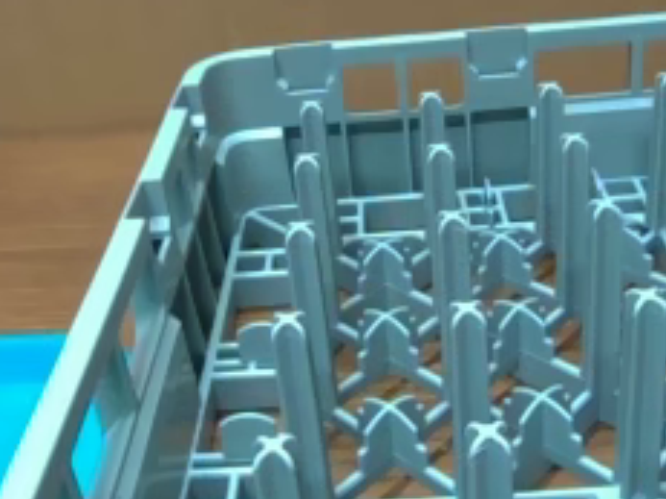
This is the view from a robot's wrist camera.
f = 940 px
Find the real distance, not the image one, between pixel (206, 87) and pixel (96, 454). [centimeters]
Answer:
20.3
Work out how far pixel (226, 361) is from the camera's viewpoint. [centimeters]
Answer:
39.5
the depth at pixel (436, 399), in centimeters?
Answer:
37.4
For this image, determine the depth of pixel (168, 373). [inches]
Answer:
12.8
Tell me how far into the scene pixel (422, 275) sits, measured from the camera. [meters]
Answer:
0.433
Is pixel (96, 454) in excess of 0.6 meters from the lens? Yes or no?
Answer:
no
